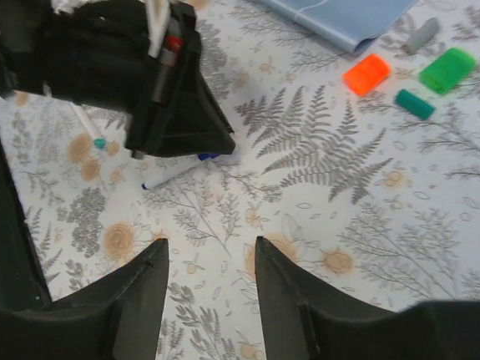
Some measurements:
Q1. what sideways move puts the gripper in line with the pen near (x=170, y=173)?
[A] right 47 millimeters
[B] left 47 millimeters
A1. [B] left 47 millimeters

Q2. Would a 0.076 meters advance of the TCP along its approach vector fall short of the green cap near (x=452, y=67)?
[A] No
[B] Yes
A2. [B] Yes

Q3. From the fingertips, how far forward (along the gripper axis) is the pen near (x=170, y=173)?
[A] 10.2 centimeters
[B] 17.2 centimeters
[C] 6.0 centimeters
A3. [B] 17.2 centimeters

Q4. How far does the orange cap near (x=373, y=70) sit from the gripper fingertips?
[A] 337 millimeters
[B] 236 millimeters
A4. [B] 236 millimeters

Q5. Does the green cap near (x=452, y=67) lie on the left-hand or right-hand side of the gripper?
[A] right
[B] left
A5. [A] right

